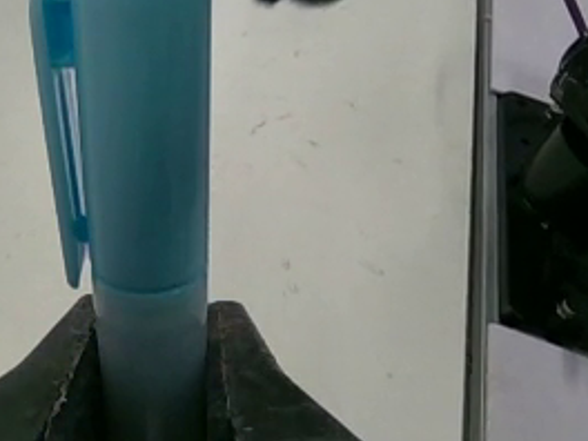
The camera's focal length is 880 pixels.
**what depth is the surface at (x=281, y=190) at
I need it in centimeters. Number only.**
51.7

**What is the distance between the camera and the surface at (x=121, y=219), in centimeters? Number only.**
9.4

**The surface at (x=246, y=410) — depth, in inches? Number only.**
3.8

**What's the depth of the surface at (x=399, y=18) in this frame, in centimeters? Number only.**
66.5

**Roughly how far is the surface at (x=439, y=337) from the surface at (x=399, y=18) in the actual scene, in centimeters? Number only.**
27.8

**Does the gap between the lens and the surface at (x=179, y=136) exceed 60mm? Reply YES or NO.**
YES

